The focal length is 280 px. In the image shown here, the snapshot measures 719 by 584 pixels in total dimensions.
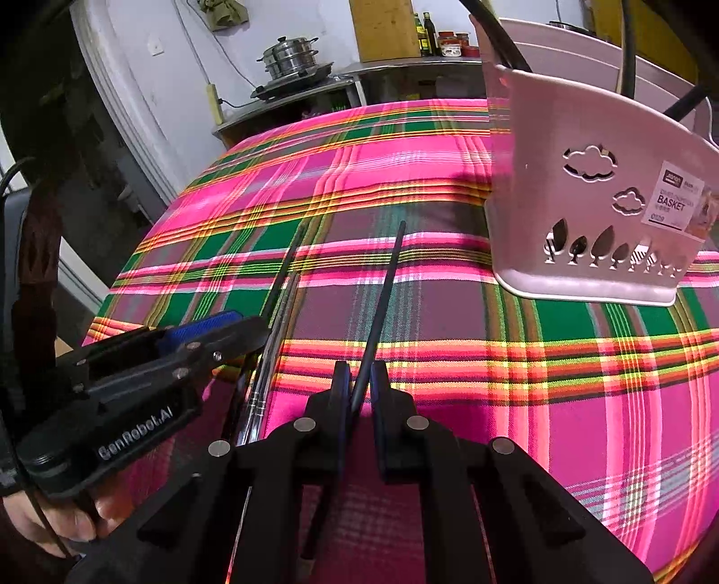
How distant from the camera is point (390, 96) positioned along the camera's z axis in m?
1.110

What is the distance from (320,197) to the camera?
0.236 meters

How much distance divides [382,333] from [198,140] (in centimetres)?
139.6

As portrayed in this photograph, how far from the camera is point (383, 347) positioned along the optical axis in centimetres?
13.5

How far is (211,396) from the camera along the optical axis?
144 millimetres

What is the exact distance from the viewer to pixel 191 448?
0.411 ft

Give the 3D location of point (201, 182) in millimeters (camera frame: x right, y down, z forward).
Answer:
(-275, -209, 397)

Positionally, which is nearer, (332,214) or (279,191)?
(332,214)

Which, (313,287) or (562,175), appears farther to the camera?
(313,287)

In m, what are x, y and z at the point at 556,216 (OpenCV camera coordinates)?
(0.085, -0.036, 0.092)

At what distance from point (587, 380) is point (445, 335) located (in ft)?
0.256

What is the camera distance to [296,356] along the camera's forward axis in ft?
0.476

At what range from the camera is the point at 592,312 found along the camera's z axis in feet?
0.361

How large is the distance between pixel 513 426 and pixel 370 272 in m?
0.116

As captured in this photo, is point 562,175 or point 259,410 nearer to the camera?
point 562,175

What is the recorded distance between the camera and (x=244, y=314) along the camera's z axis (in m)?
0.175

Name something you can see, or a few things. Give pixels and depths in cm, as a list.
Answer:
- pink utensil basket (584,202): 8.0 cm
- black chopstick (382,297): 15.3 cm

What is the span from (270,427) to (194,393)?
53 mm
